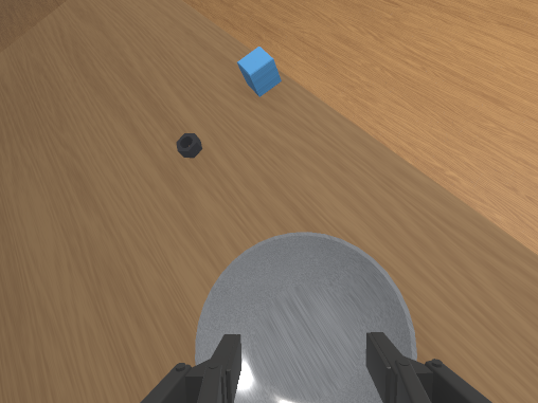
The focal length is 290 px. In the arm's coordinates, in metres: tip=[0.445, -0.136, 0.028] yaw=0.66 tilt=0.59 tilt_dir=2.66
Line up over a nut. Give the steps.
Nut: pixel (185, 142)
Spot straight below the gripper: (323, 349)
Error right in the picture ≈ -0.151 m
Error up in the picture ≈ 0.236 m
Picture right, in the arm's axes = (cos(yaw), sin(yaw)) = (cos(0.66), sin(0.66)) = (0.790, 0.613)
Picture up, in the arm's axes = (-sin(yaw), cos(yaw)) = (-0.613, 0.790)
Move = error right * picture right + error up * picture up = -0.151 * (0.790, 0.613) + 0.236 * (-0.613, 0.790) = (-0.264, 0.094) m
New position = tip + move = (0.445, -0.136) + (-0.264, 0.094) = (0.181, -0.042) m
Distance to move = sqrt((-0.264)^2 + 0.094^2) = 0.280 m
Lined up before the move (within 0.02 m)? 0.280 >= 0.02, so no
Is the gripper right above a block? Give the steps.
Block: pixel (259, 71)
Spot straight below the gripper: (323, 349)
Error right in the picture ≈ -0.048 m
Error up in the picture ≈ 0.294 m
Picture right, in the arm's axes = (cos(yaw), sin(yaw)) = (cos(0.66), sin(0.66)) = (0.790, 0.613)
Picture up, in the arm's axes = (-sin(yaw), cos(yaw)) = (-0.613, 0.790)
Move = error right * picture right + error up * picture up = -0.048 * (0.790, 0.613) + 0.294 * (-0.613, 0.790) = (-0.218, 0.203) m
New position = tip + move = (0.445, -0.136) + (-0.218, 0.203) = (0.227, 0.067) m
Distance to move = sqrt((-0.218)^2 + 0.203^2) = 0.298 m
Lined up (within 0.02 m)? 0.298 >= 0.02, so no
